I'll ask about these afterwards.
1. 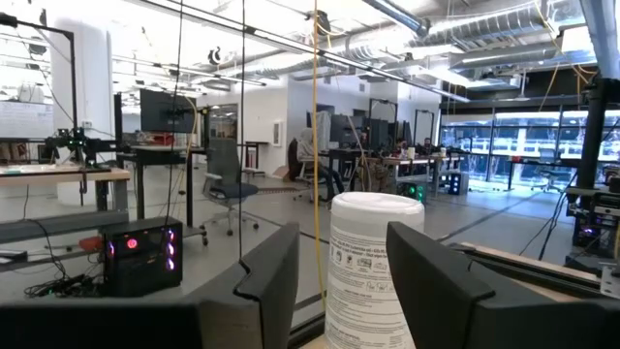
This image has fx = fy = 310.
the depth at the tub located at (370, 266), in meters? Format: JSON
{"result_m": 0.34}
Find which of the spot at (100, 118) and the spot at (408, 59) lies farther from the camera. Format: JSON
{"result": "spot at (408, 59)"}
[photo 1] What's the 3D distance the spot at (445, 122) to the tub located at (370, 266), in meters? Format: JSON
{"result_m": 5.99}
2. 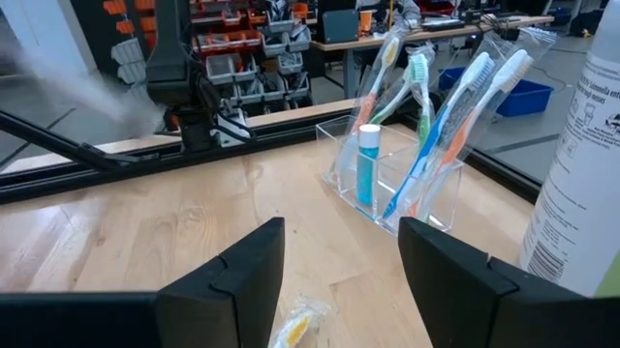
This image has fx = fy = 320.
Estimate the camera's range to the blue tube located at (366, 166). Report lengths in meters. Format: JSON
{"result_m": 0.34}
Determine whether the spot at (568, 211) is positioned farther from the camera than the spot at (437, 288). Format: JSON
{"result": true}
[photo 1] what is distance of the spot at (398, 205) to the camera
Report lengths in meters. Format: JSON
{"result_m": 0.34}
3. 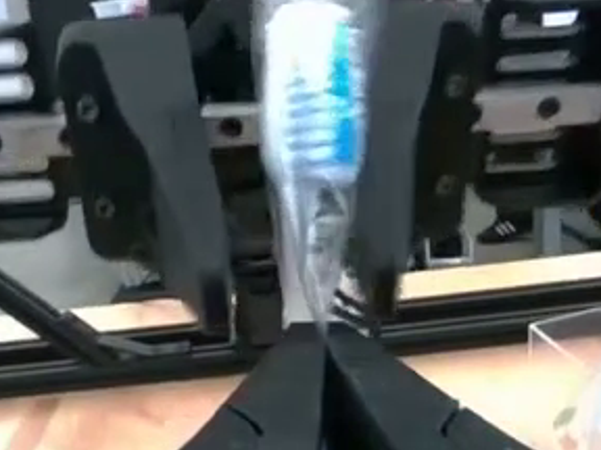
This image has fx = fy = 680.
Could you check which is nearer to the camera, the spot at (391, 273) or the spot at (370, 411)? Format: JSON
{"result": "spot at (370, 411)"}
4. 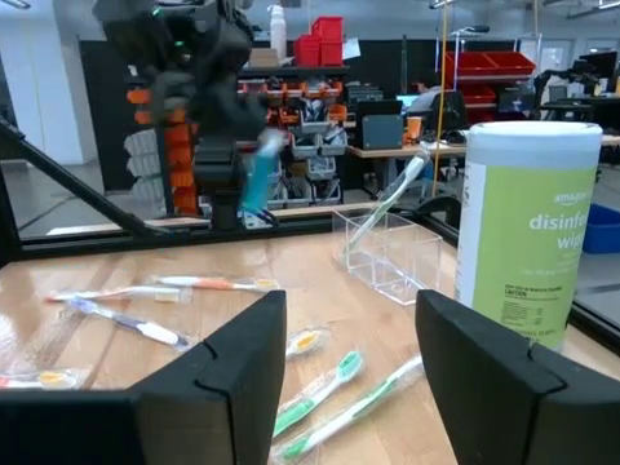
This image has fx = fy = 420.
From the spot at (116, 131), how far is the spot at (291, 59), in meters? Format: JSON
{"result_m": 2.14}
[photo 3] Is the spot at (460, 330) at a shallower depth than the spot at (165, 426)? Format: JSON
{"result": false}
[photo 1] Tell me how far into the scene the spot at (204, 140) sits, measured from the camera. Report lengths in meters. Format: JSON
{"result_m": 3.07}
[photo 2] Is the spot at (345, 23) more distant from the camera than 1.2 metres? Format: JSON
{"result": true}
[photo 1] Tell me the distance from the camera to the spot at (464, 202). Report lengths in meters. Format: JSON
{"result_m": 5.01}
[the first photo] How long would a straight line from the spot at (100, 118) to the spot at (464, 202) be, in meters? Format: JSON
{"result_m": 5.32}
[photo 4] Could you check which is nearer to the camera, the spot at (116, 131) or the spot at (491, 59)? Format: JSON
{"result": "spot at (116, 131)"}
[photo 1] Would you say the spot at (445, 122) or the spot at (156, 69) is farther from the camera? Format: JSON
{"result": "spot at (445, 122)"}
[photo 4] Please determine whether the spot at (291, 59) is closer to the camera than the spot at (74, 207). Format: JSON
{"result": true}
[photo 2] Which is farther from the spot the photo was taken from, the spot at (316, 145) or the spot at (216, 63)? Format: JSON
{"result": "spot at (216, 63)"}
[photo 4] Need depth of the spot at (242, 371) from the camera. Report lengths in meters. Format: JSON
{"result_m": 0.06}
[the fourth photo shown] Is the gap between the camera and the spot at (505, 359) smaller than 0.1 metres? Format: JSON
{"result": true}
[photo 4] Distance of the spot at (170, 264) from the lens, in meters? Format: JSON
{"result_m": 0.66}
